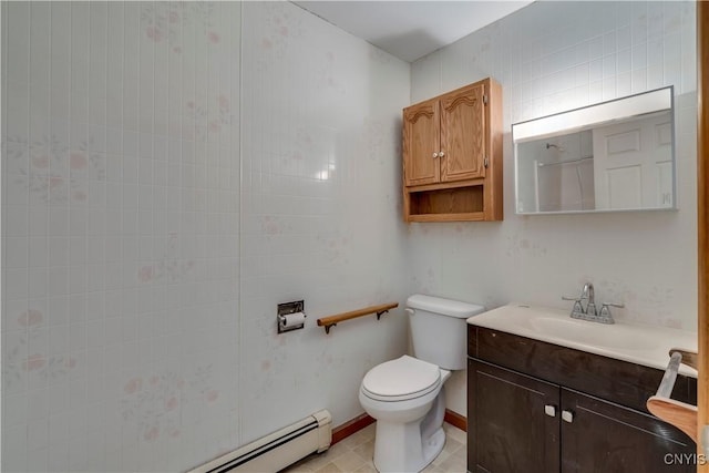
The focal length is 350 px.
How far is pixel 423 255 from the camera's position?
2361 millimetres

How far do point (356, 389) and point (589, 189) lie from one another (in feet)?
5.48

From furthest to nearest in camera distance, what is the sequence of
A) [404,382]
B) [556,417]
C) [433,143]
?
1. [433,143]
2. [404,382]
3. [556,417]

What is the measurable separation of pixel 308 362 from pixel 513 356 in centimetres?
104

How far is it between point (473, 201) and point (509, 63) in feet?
2.55

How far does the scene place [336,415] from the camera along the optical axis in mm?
2029

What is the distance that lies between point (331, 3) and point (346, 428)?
93.6 inches

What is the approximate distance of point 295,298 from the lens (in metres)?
1.84

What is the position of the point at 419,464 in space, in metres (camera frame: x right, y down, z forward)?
(0.33, 1.17, 1.78)

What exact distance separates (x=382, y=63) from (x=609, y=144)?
140 centimetres

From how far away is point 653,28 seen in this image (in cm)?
146

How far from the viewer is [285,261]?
1.80 metres

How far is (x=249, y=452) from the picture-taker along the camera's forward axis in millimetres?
1612

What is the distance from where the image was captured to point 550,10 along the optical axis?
1.76 meters

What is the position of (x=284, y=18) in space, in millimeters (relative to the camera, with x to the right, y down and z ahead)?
(-363, -1127, 1783)

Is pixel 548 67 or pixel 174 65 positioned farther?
pixel 548 67

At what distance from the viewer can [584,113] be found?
5.24 ft

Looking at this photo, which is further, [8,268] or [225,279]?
[225,279]

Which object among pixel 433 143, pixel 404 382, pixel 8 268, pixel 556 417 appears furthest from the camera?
pixel 433 143

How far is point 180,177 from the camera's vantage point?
4.82 ft

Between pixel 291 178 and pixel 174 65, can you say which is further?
pixel 291 178

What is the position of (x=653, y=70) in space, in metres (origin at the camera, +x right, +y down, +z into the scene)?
(1.26, -0.70, 1.45)

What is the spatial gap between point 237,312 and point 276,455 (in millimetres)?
729
